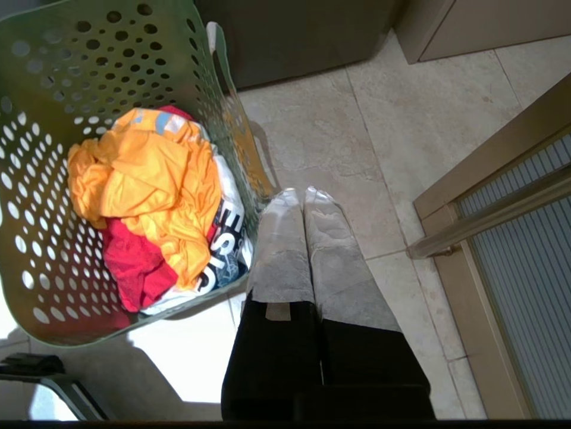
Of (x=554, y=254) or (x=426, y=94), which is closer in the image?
(x=554, y=254)

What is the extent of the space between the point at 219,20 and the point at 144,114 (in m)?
0.189

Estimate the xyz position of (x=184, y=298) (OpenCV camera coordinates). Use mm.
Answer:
(-156, 130, 587)

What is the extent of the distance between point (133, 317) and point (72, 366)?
16.5 cm

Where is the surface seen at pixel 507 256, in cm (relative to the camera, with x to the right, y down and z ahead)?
(30.4, 5.8, 53.7)

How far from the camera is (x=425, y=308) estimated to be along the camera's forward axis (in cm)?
70.0

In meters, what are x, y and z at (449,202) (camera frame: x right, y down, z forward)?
(0.258, -0.019, 0.620)

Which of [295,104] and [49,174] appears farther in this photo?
[295,104]

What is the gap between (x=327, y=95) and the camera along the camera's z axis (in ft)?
2.614

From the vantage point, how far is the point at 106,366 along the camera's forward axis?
0.621 meters

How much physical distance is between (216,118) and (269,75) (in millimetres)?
256

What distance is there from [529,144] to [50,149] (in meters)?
0.624

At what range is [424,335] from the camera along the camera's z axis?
690mm

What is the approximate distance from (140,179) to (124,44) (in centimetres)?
18.8

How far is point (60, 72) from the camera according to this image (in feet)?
1.670

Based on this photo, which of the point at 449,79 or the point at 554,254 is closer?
the point at 554,254

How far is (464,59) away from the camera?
835mm

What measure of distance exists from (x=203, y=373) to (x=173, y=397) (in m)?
0.059

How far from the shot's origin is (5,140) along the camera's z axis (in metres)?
0.438

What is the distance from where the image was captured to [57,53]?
0.487m

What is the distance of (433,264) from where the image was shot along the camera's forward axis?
719 mm
